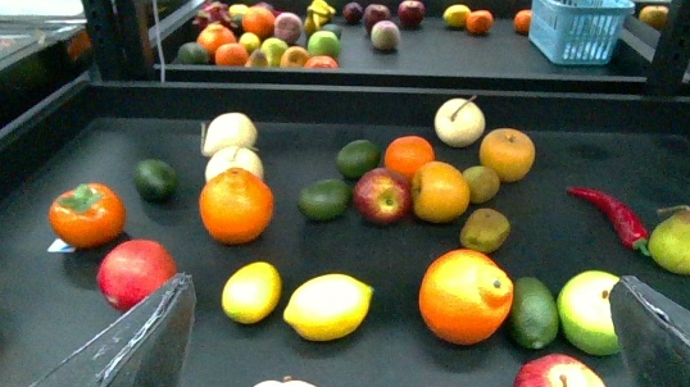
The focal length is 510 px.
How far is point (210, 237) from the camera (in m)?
0.708
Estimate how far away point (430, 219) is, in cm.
72.5
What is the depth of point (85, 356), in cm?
7.4
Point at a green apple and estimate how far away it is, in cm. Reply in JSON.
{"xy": [582, 301], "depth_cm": 53.0}
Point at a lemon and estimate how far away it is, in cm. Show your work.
Position in the image: (328, 305)
Edges: (295, 291), (360, 324)
Span in the image = √((360 - 295)² + (324 - 291)²) = 73 px
Physical span ≈ 7.7 cm
Distance = focal length × physical span / span in the image = 510 × 7.7 / 73 = 53.8 cm
